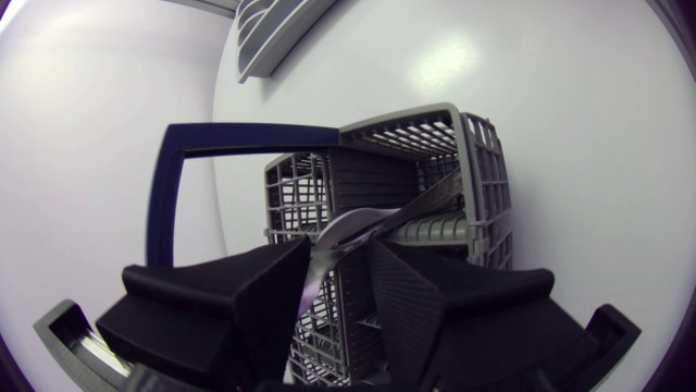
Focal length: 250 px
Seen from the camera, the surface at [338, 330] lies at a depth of 13.0 centimeters.
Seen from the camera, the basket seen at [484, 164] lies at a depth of 10.2 centimeters.
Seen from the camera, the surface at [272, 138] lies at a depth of 10.2 centimeters.
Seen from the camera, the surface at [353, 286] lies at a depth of 13.4 centimeters.
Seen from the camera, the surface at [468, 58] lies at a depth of 18.7 centimeters.
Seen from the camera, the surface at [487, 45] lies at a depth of 17.2 centimeters.
